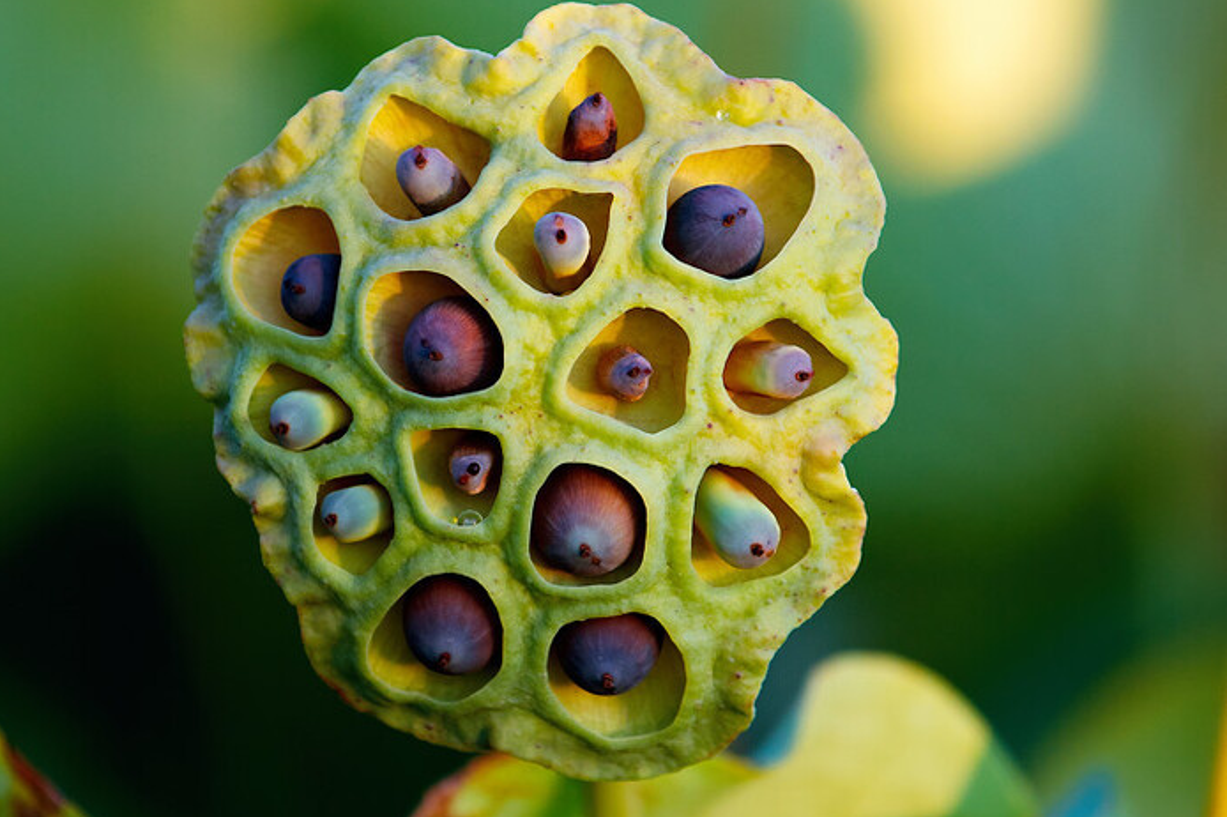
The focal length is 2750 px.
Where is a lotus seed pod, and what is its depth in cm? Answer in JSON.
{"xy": [552, 391], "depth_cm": 36.0}
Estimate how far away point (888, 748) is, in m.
0.473
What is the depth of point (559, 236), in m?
0.355
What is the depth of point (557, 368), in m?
0.360
